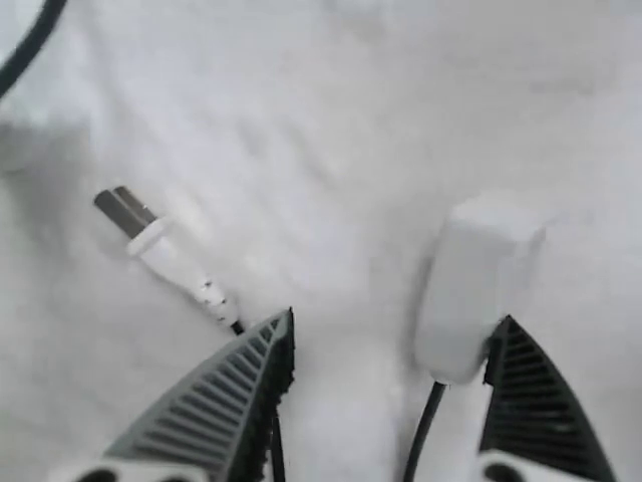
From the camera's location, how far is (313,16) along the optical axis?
13.0 centimetres

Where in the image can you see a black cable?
(425,424)

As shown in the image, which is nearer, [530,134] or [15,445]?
[530,134]

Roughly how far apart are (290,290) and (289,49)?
0.249ft

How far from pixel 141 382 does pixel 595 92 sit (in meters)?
0.177

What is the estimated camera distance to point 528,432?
8.4 centimetres

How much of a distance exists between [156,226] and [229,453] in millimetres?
91

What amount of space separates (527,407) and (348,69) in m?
0.099

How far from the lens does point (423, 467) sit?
168 mm

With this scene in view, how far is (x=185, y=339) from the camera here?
163mm

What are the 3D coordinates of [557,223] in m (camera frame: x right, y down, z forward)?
(0.072, -0.005, 0.140)

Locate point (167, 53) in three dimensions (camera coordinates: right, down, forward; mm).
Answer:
(-46, -56, 137)

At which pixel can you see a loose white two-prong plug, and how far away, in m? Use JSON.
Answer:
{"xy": [151, 235], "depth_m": 0.153}

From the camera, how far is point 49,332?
167 millimetres

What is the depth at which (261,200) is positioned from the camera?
146 mm

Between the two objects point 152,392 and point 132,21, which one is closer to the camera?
point 132,21

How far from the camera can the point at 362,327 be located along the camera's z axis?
15.5 cm

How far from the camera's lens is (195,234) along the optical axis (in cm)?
15.2

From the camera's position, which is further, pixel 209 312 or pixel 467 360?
pixel 209 312
